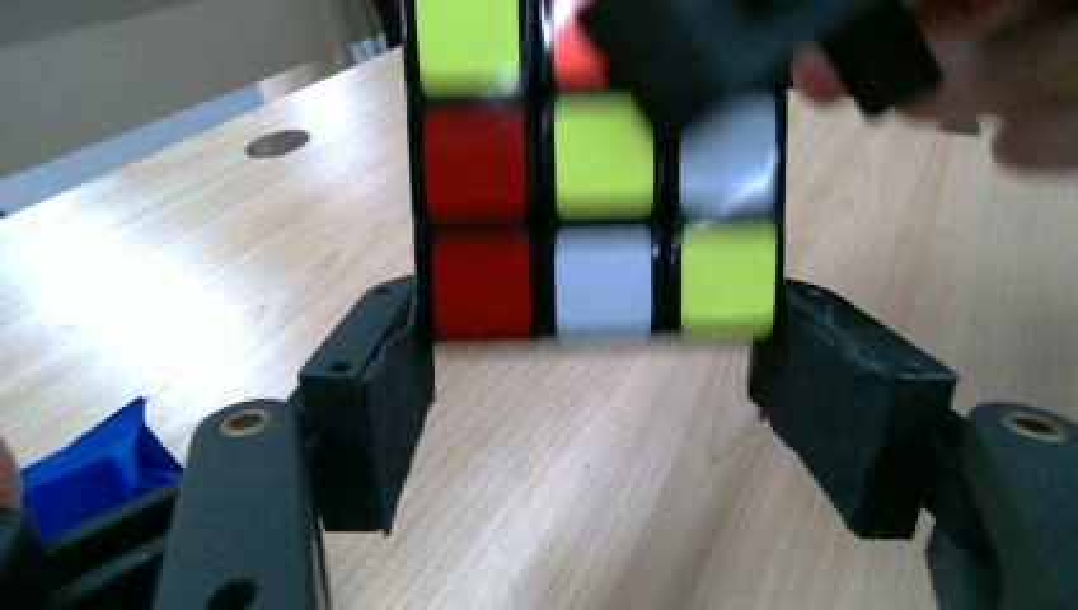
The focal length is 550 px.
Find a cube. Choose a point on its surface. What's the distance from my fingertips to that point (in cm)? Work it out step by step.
Where the fingertips would meet: at (588, 336), depth: about 11.2 cm
Cube: at (598, 191), depth: about 9.3 cm
Forward = object depth - fingertip depth = 9.3 - 11.2 = -1.9 cm
Right of the fingertips: about 0.0 cm
Down from the fingertips: about -2.5 cm
Total distance = sqrt(forward^2 + right^2 + down^2) = sqrt((-1.9)^2 + 0.0^2 + (-2.5)^2) = 3.1 cm
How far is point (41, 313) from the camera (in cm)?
28.6
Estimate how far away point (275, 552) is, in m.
0.05
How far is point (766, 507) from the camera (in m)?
0.18
